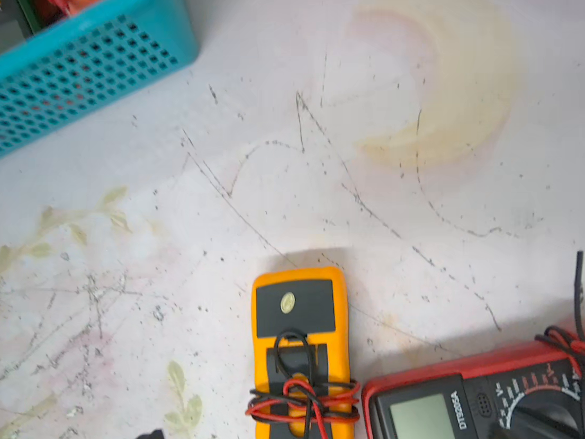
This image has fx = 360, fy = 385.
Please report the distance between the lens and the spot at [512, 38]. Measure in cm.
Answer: 27.1 centimetres.
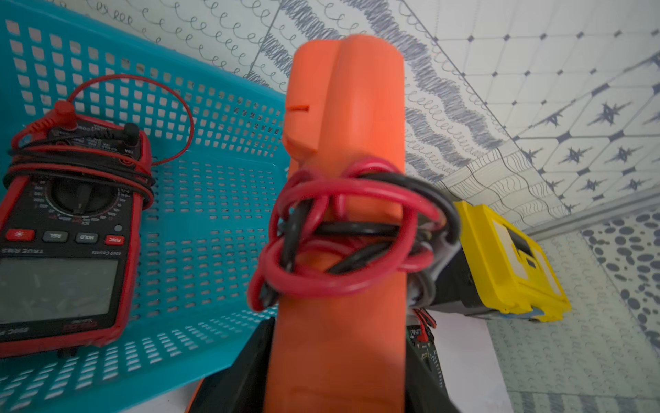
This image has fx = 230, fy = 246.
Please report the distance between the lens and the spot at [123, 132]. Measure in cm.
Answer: 20.3 centimetres.
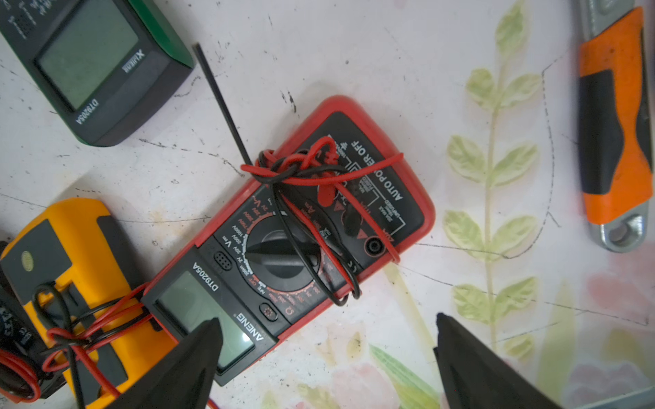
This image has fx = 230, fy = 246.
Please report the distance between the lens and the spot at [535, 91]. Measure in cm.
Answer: 13.5 centimetres.
